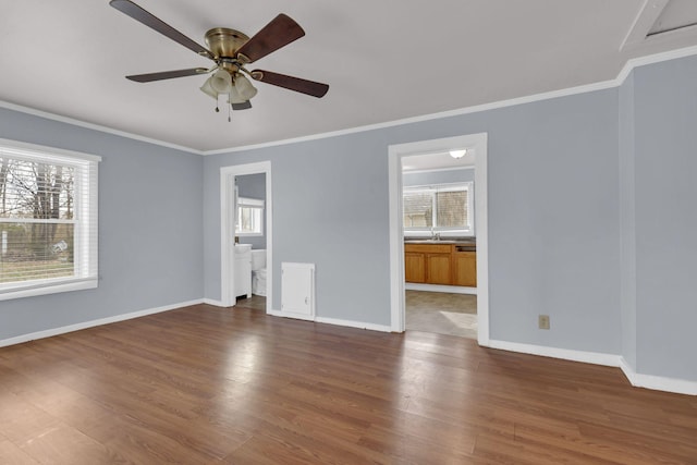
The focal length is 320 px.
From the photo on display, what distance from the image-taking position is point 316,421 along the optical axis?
197 centimetres

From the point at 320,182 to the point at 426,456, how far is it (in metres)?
3.18

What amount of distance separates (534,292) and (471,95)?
195 centimetres

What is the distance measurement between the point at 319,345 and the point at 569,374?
2203mm

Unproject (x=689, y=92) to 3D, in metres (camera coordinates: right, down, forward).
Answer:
(2.45, -1.01, 2.29)

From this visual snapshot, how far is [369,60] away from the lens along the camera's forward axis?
2.36 meters

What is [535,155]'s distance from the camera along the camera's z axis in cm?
302

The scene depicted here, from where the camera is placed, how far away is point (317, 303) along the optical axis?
4168mm

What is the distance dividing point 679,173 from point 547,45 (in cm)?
134

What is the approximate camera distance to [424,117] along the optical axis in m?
3.54

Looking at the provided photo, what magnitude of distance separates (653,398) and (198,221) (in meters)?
5.56

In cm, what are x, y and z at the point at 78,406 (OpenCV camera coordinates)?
(-181, 117, 214)

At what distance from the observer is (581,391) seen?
233cm

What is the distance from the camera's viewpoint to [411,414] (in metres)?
2.04

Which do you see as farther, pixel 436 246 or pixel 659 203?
pixel 436 246

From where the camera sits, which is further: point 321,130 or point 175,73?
point 321,130

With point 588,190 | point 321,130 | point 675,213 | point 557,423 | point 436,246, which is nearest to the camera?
point 557,423

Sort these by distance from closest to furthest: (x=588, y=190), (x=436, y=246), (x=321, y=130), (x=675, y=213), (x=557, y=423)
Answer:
(x=557, y=423)
(x=675, y=213)
(x=588, y=190)
(x=321, y=130)
(x=436, y=246)

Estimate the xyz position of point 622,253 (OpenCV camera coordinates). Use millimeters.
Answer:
(2310, 175, 2693)

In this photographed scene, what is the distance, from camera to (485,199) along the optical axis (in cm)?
321

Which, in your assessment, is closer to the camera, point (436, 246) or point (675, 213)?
point (675, 213)

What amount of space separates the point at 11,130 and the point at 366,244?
12.7ft

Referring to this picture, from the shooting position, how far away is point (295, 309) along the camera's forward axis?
168 inches
